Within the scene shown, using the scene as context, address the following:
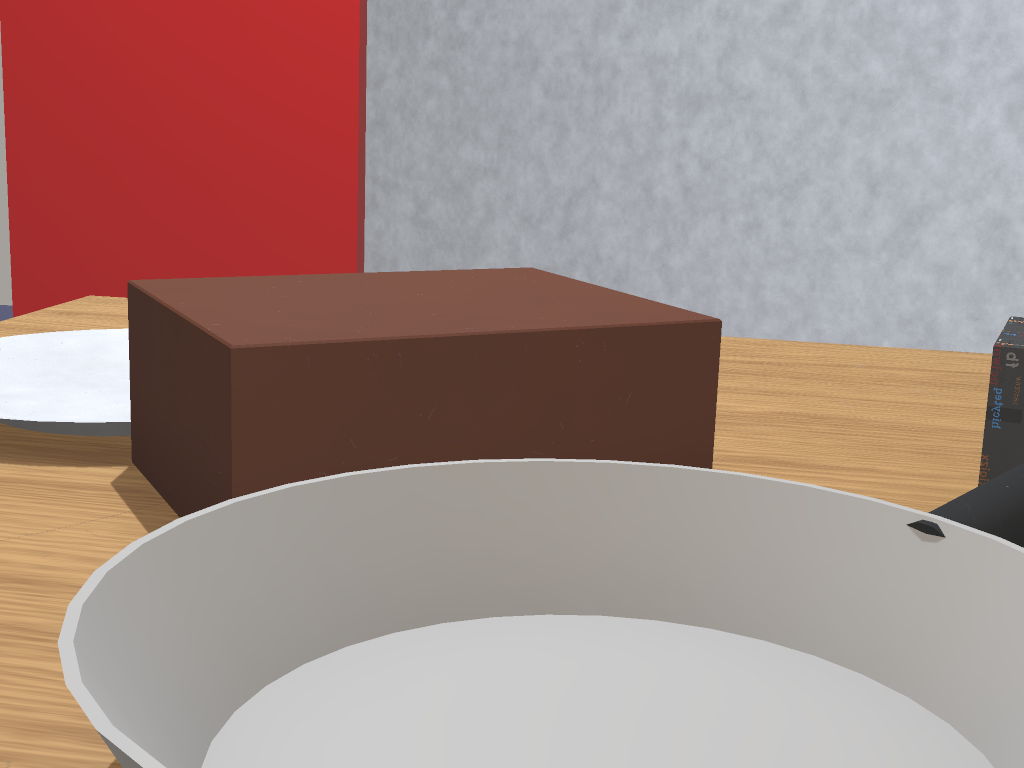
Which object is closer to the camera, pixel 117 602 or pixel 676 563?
pixel 117 602

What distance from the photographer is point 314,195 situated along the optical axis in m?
2.099

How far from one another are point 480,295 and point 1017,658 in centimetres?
26.8

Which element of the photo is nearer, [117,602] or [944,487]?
[117,602]

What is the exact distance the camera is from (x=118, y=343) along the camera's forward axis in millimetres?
757

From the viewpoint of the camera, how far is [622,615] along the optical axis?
16.15 inches

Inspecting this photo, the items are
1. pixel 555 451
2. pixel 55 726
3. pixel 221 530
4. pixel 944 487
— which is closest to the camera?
pixel 55 726

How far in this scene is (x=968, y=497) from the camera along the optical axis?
1.287 ft

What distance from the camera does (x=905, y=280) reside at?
3.283 metres

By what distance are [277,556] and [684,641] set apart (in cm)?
11.8

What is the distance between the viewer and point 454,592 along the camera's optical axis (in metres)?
0.405

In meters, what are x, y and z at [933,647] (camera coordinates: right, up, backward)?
(0.112, -0.070, -0.363)

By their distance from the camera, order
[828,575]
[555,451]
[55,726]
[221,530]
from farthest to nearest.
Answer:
[555,451] → [828,575] → [221,530] → [55,726]

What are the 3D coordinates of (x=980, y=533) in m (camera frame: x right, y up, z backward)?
(0.126, -0.040, -0.368)

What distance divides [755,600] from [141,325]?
0.268 m

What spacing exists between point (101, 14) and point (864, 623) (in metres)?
1.974

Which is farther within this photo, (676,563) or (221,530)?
(676,563)

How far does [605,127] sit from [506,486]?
11.748 ft

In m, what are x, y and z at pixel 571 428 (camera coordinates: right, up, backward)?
(0.021, -0.016, -0.486)

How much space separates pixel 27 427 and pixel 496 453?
0.822 ft

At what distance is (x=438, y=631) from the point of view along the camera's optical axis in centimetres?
39.5

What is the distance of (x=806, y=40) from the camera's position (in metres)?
3.399

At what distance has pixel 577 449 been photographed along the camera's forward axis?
489 millimetres
